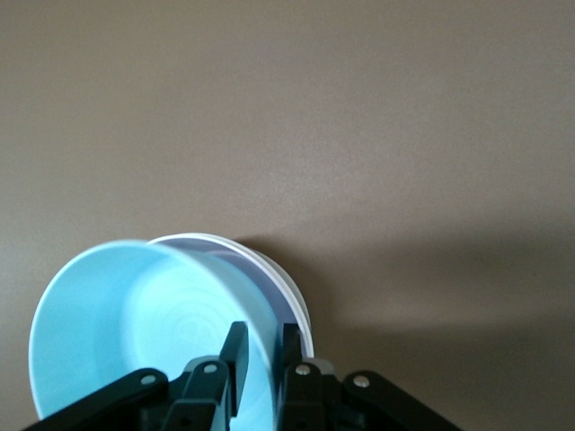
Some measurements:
Identify whichever of pixel column 332, row 297 and pixel column 224, row 411 lies farther from the camera. Return JSON.
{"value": "pixel column 332, row 297"}

What's the distance to pixel column 394, row 364 from the camera position? Use m. Return JSON.
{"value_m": 0.193}

What's the depth to pixel column 456, row 145? Use m. Return JSON.
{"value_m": 0.184}

Quick one: depth of pixel column 308, row 120? Use m. Return JSON.
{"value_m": 0.206}

How far are pixel column 224, row 411 and pixel column 394, row 364 from each other? Use m. Return JSON.
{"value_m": 0.119}

